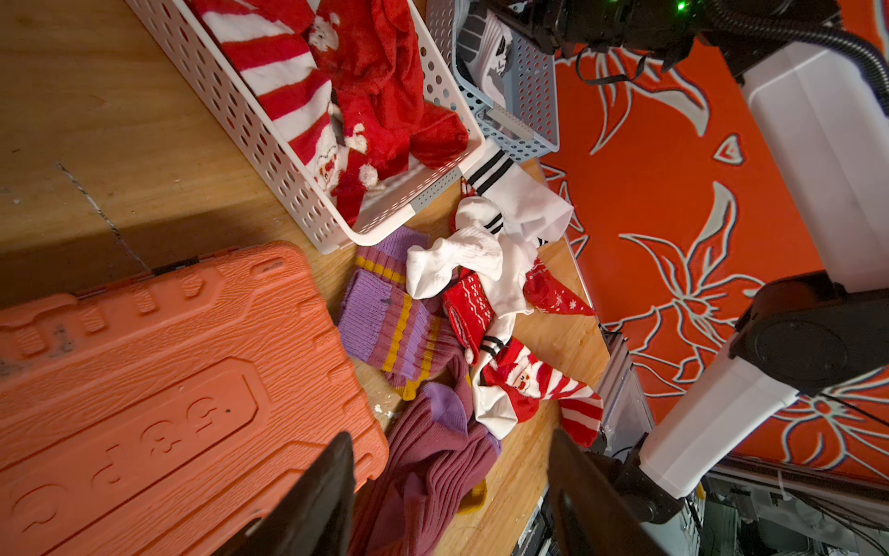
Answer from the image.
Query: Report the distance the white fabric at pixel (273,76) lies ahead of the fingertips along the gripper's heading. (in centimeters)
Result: 19.0 cm in the pointing direction.
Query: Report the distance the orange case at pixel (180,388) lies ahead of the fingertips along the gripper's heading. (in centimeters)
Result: 6.7 cm in the pointing direction.
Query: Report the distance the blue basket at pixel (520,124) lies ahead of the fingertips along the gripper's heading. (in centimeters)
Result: 38.6 cm in the pointing direction.
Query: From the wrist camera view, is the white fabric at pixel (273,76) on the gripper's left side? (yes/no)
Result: yes
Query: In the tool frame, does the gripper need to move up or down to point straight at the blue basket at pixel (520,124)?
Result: In the gripper's frame, pointing straight at the blue basket at pixel (520,124) requires the gripper to move up.
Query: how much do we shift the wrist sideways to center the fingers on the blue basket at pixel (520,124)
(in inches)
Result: Something like 3.7 in to the right.
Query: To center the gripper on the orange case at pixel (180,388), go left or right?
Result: Left, I think.
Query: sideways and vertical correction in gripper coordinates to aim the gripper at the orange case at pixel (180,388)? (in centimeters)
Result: It's 15.3 cm to the left and 4.9 cm down in the gripper's frame.
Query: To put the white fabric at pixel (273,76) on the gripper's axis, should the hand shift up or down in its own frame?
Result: Move up.
